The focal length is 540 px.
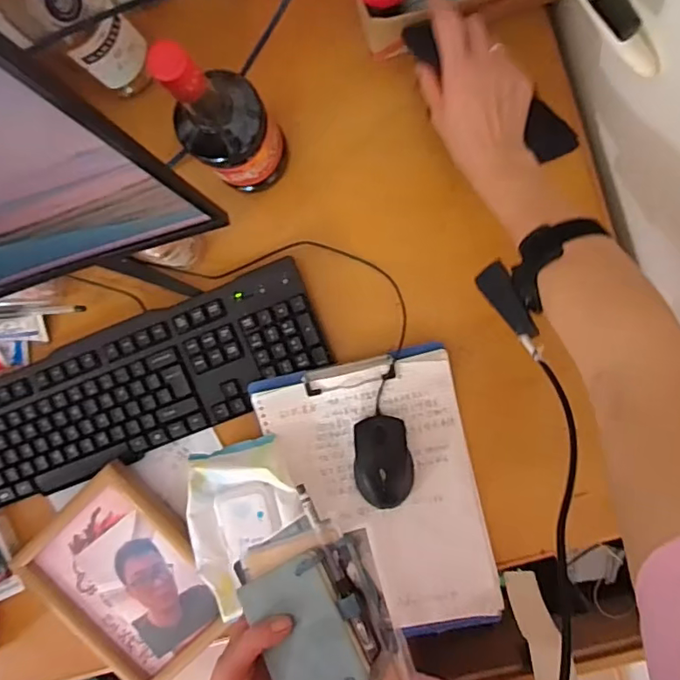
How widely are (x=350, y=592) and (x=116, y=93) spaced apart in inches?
23.06

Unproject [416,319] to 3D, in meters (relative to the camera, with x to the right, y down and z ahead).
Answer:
(0.088, -0.023, 0.616)

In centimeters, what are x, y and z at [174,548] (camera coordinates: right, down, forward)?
(-18.9, 23.8, 62.4)

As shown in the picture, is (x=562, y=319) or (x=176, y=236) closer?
(x=562, y=319)

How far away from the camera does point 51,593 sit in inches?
25.27

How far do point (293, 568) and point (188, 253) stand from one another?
344 millimetres

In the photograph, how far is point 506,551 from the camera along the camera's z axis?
1.950ft

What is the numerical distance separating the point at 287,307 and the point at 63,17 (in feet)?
1.055

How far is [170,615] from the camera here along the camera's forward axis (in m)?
0.618

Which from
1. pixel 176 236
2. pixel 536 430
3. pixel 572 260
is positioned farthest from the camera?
pixel 536 430

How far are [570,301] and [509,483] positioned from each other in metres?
0.265

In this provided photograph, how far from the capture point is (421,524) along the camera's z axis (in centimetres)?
59.6

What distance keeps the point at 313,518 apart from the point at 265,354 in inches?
7.68

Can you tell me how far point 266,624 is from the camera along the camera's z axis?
44.1cm

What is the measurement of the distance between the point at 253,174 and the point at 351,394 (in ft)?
0.819

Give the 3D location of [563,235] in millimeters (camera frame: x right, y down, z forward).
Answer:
(171, -80, 411)

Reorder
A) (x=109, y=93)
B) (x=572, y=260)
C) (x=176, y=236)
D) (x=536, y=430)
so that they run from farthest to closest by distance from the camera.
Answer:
1. (x=109, y=93)
2. (x=536, y=430)
3. (x=176, y=236)
4. (x=572, y=260)

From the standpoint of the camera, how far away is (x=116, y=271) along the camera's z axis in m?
0.626

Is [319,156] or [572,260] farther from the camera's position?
[319,156]

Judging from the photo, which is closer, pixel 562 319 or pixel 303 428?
pixel 562 319

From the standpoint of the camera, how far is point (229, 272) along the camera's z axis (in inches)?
23.94

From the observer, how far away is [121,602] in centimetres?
64.1

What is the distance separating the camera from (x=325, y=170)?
0.632 metres
